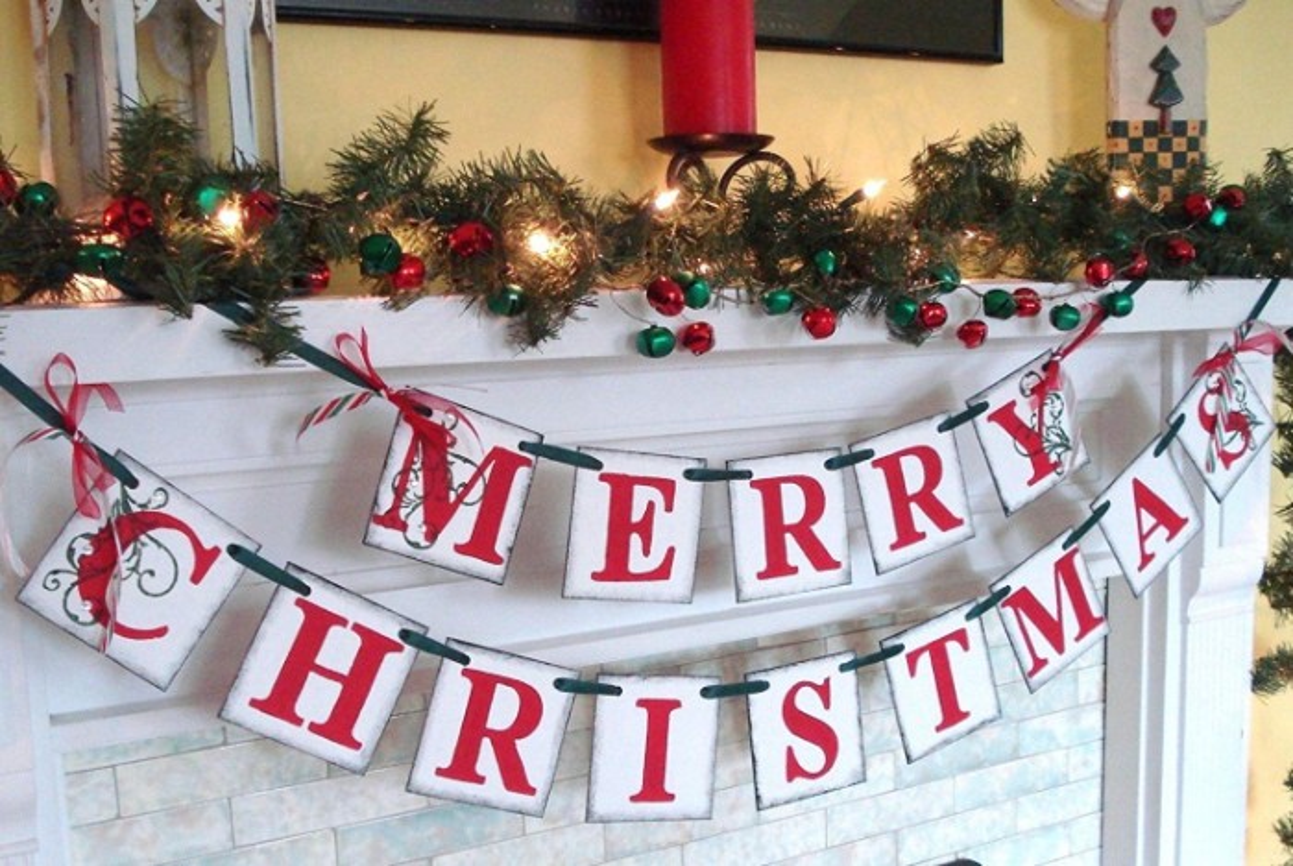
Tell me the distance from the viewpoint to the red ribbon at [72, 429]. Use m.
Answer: Close to 0.992 meters.
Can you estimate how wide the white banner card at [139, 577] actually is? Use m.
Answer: It measures about 0.119 meters.
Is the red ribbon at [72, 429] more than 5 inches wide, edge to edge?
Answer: nope
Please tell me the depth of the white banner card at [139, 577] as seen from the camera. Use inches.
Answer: 40.4 inches from the camera.
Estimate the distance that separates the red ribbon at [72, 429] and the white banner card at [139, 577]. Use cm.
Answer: My estimate is 9.9 centimeters.
